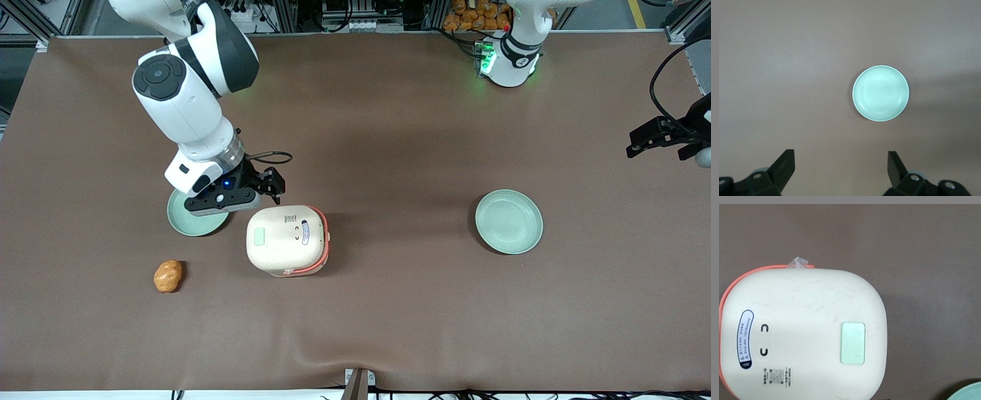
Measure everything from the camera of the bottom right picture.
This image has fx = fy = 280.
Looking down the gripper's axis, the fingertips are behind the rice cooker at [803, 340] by 13.8 cm.
